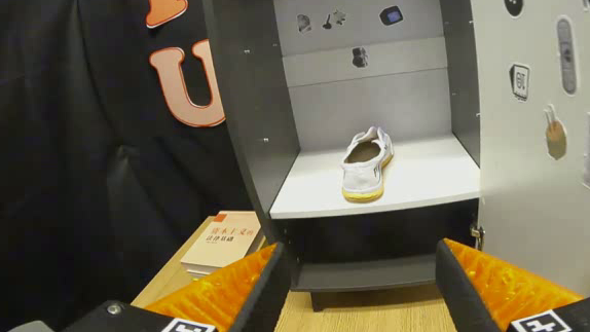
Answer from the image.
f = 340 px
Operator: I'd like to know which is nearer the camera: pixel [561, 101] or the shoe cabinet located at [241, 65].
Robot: Pixel [561, 101]
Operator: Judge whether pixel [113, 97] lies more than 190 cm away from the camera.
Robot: No
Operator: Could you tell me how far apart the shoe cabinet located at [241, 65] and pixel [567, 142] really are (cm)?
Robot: 44.4 cm
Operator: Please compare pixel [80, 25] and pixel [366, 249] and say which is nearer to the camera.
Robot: Pixel [366, 249]
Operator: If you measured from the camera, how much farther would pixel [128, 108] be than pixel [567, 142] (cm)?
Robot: 93.6 cm
